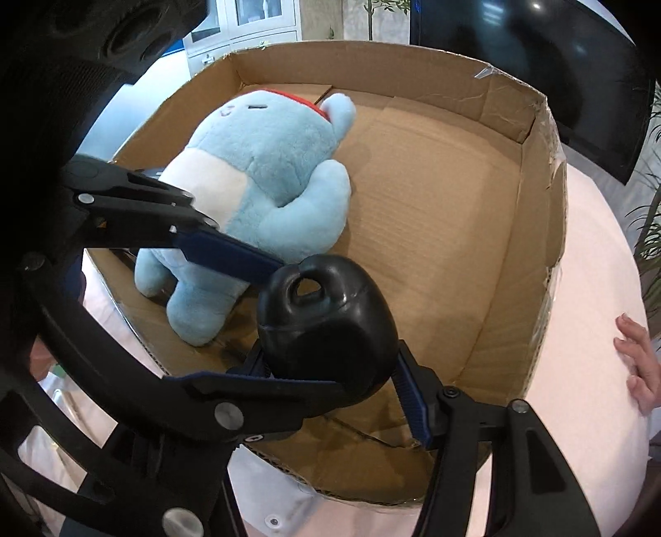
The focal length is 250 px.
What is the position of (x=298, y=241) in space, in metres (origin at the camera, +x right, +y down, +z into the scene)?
(-0.019, -0.020, 0.157)

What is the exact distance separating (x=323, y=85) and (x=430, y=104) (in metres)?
0.148

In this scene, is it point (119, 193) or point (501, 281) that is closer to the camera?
point (119, 193)

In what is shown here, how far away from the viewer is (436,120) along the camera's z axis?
0.235 metres

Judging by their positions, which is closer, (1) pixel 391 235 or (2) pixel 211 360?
(2) pixel 211 360

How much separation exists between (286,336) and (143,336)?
11.2 cm

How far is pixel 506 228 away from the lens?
18.1 centimetres

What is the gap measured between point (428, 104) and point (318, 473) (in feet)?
1.114

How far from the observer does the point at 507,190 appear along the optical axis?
0.635ft

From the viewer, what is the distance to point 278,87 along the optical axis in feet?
0.996

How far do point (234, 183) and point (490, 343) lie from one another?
190 mm

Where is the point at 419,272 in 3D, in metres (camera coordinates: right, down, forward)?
(0.069, -0.001, 0.186)

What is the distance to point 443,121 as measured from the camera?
0.232 m

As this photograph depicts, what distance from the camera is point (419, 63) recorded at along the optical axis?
0.618 ft

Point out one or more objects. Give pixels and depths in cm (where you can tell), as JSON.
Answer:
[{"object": "black kettlebell-shaped weight", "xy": [326, 326], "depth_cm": 9.0}, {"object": "cardboard box", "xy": [540, 231]}, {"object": "blue plush toy", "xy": [264, 194], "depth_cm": 15.7}, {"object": "pink worktop", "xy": [587, 314]}]

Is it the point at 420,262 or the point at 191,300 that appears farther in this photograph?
the point at 420,262

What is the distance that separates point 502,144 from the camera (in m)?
0.208

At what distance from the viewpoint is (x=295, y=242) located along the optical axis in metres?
0.157
